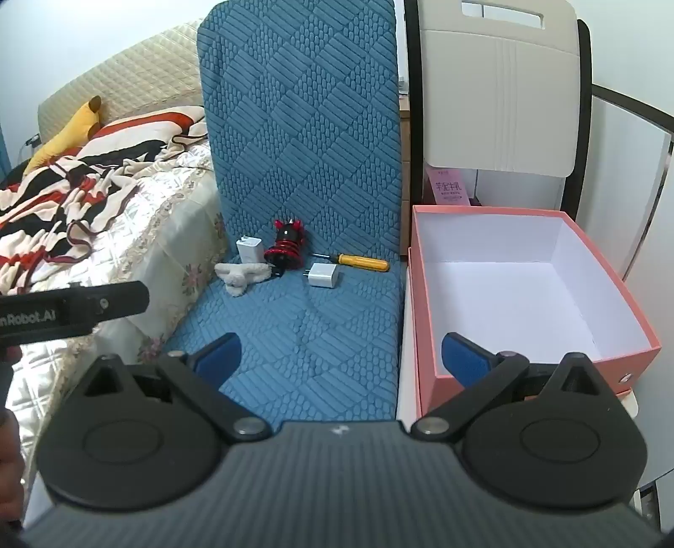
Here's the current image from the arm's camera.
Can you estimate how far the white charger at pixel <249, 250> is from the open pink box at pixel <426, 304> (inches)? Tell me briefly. Straight line: 15.4 inches.
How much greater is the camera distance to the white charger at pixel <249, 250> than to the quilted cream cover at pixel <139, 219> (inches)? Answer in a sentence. The gap is 4.8 inches.
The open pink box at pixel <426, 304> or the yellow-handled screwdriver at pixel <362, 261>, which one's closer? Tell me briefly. Looks like the open pink box.
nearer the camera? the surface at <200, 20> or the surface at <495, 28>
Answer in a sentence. The surface at <495, 28> sits closer.
